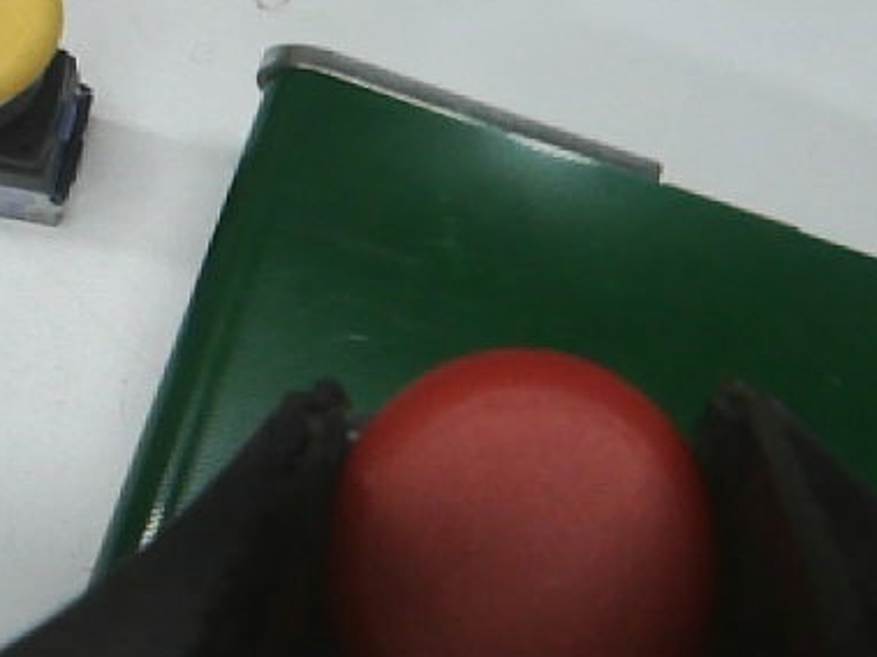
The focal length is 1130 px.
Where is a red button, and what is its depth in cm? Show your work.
Location: (524, 560)
Edges: (332, 569), (713, 569)
Size in the image = 713 − 332 = 381 px
Actual size ≈ 3.6 cm
Distance = focal length × actual size / size in the image = 1130 × 3.6 / 381 = 10.7 cm
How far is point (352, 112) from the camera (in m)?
0.216
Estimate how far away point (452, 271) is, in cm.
21.1
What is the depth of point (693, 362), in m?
0.218
